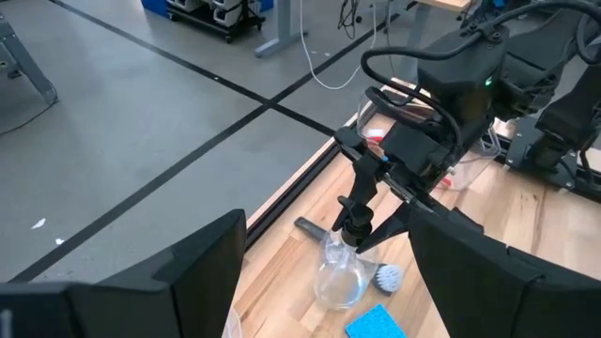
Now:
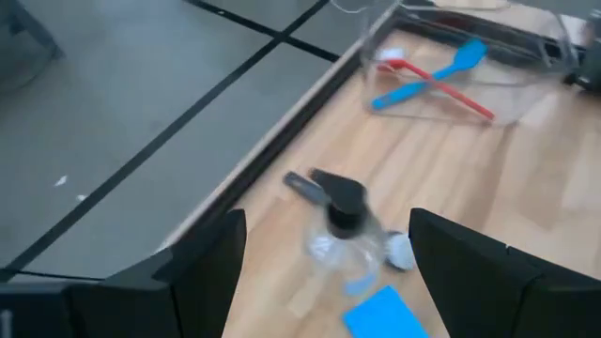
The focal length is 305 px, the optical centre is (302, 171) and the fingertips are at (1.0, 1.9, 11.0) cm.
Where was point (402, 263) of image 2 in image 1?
[389, 287]
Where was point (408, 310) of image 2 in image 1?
[395, 323]
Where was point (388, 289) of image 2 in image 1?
[379, 307]
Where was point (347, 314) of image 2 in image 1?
[348, 326]
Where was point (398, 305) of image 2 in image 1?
[387, 319]
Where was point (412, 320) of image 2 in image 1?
[398, 330]
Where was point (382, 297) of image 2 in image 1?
[374, 313]
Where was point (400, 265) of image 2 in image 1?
[387, 288]
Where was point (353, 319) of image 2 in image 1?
[353, 330]
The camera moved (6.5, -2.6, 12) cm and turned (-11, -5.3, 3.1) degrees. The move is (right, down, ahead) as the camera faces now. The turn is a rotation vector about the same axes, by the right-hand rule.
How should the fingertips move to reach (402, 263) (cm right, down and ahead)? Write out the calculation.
In image 1: (389, 287)
Lens distortion: small
With the camera's turn undone = (389, 287) rotated by (11, 5.3, -3.1) degrees = (420, 221)
Disparity in y = 221 − 263 = -42 px
Pixels from centre = 221 − 171 = 50 px
Depth = (focal length × move down − pixels from centre × move ahead) ÷ disparity = (305 × (-2.6) − 50 × 12) ÷ (-42) = (-793 − 600) ÷ (-42) = -1393 ÷ (-42) = 33.2 cm
Right of the camera = (x − centre x) × depth ÷ focal length = (402 − 302) × 33.2 ÷ 305 = 10.9 cm
Down from the camera = (y − centre y) × depth ÷ focal length = (263 − 171) × 33.2 ÷ 305 = 10.0 cm
Offset = (right, down, depth) − fingertips = (10.9, 10.0, 33.2) − (1.0, 1.9, 11.0) = (9.9, 8.1, 22.2) cm
Is that point where the fingertips would close? no
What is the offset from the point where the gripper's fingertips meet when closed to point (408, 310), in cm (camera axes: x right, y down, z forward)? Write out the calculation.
In image 1: (395, 323)
Lens distortion: small
With the camera's turn undone = (395, 323) rotated by (11, 5.3, -3.1) degrees = (425, 254)
Disparity in y = 254 − 310 = -56 px
Pixels from centre = 254 − 171 = 83 px
Depth = (focal length × move down − pixels from centre × move ahead) ÷ disparity = (305 × (-2.6) − 83 × 12) ÷ (-56) = (-793 − 996) ÷ (-56) = -1789 ÷ (-56) = 31.9 cm
Right of the camera = (x − centre x) × depth ÷ focal length = (408 − 302) × 31.9 ÷ 305 = 11.1 cm
Down from the camera = (y − centre y) × depth ÷ focal length = (310 − 171) × 31.9 ÷ 305 = 14.5 cm
Offset = (right, down, depth) − fingertips = (11.1, 14.5, 31.9) − (1.0, 1.9, 11.0) = (10.1, 12.6, 20.9) cm
Is that point where the fingertips would close? no
